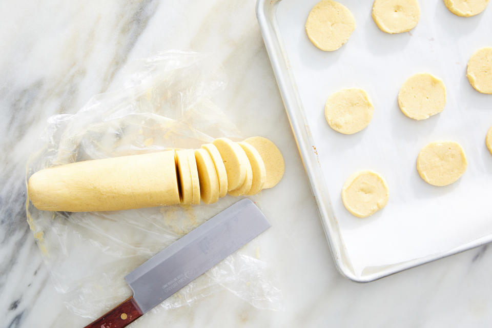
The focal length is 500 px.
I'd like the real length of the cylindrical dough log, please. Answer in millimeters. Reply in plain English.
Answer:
The object referred to as the cylindrical dough log is roughly 149 mm long.
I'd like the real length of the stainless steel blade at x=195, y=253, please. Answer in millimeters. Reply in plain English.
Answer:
The object referred to as the stainless steel blade at x=195, y=253 is roughly 167 mm long.
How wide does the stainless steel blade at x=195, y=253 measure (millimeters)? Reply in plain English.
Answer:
The stainless steel blade at x=195, y=253 is roughly 45 mm across.
